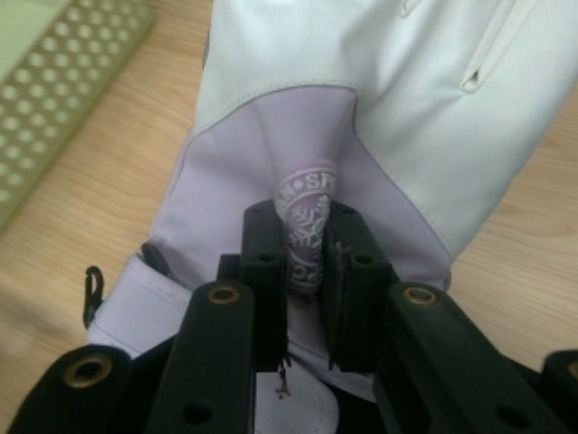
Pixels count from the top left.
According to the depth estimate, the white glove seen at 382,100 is 9.6 cm from the camera.
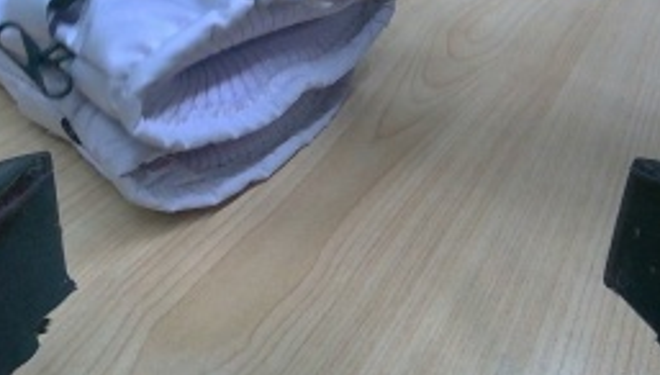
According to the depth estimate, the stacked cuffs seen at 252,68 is 16.6 cm from the camera.
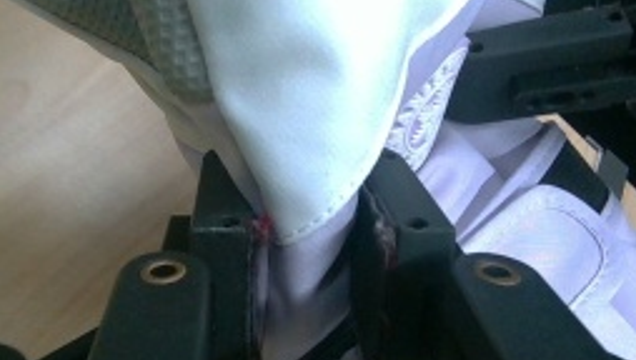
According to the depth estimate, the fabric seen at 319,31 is 7.3 cm from the camera.
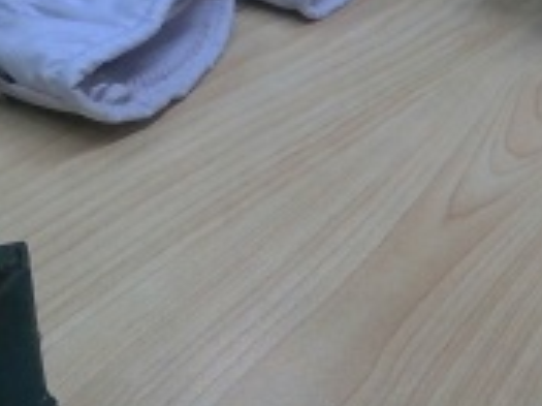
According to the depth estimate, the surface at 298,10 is 32.4 cm from the camera.
